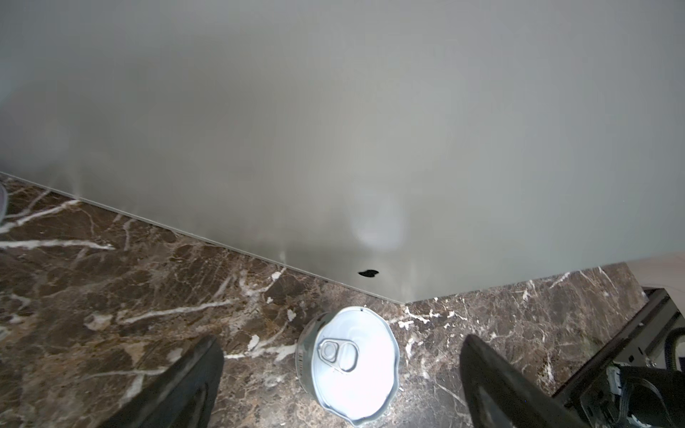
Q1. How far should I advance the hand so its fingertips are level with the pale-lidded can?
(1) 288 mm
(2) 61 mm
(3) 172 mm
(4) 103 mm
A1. (2)

